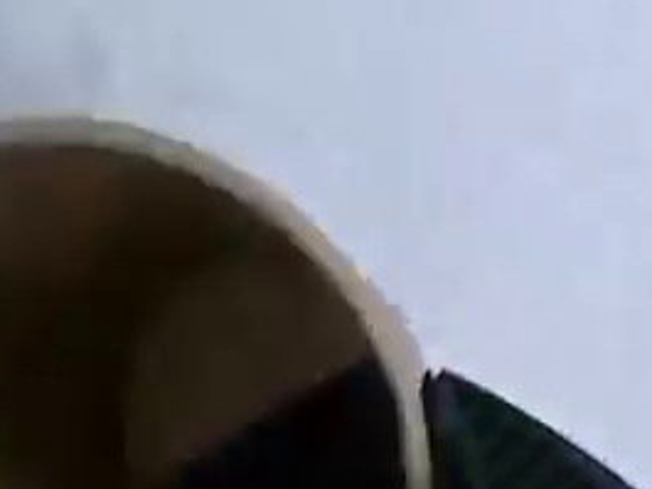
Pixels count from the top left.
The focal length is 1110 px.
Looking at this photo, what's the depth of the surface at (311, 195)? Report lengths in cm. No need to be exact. About 23 cm from the camera.
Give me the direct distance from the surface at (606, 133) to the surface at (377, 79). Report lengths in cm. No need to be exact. That's roughly 5 cm.
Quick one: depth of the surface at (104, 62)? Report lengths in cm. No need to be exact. Close to 23 cm.
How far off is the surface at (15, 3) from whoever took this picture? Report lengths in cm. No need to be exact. The surface at (15, 3) sits about 23 cm away.
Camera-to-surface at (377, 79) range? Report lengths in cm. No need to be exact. The surface at (377, 79) sits about 24 cm away.
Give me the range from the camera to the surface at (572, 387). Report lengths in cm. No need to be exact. Somewhere near 23 cm.
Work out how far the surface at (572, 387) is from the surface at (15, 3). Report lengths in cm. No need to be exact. About 14 cm apart.
